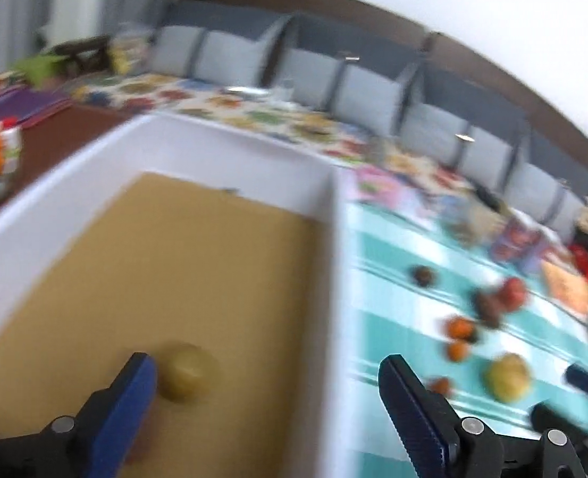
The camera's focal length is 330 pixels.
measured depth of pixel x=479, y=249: 64cm.
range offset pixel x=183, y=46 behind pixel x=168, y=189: 75cm.
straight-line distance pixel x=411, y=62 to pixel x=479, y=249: 97cm.
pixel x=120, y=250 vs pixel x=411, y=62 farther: Pixel x=411, y=62.
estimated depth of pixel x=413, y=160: 121cm.
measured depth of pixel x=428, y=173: 116cm.
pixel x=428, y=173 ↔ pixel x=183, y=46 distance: 115cm.
